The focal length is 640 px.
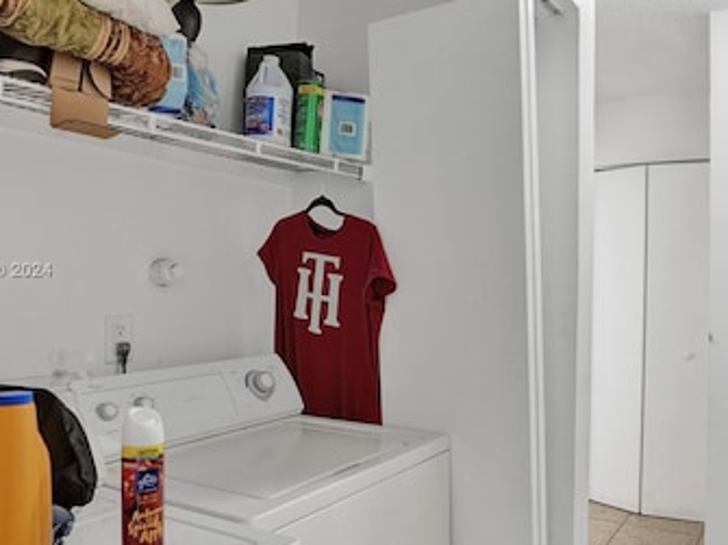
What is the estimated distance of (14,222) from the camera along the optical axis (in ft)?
5.63

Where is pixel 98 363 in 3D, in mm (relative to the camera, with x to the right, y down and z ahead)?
(-699, 248, 1885)

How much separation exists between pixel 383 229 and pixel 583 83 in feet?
2.62

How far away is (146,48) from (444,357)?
3.62ft

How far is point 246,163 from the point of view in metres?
2.26

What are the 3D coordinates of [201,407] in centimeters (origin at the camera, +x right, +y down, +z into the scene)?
(-44, 38, 190)

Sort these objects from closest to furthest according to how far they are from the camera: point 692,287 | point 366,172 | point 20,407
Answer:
point 20,407, point 366,172, point 692,287

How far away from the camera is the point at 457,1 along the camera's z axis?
2.03 metres

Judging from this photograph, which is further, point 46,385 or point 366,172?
point 366,172

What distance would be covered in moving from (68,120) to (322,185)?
1.04 m

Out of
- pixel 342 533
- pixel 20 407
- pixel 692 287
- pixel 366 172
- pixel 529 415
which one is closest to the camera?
pixel 20 407

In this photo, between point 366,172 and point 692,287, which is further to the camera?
point 692,287

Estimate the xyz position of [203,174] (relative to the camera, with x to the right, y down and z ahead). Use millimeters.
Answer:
(-497, -315, 2175)

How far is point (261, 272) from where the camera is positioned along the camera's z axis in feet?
7.74

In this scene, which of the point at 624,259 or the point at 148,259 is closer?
the point at 148,259

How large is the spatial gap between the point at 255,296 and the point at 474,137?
0.98m

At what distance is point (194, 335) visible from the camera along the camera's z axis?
2.15m

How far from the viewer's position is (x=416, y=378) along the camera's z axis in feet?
6.38

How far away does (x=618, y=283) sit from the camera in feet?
13.6

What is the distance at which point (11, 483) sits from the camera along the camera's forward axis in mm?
877

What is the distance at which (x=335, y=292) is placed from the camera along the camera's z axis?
82.7 inches

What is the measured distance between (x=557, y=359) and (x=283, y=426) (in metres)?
0.87

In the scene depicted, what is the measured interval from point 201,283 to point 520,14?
1288 mm
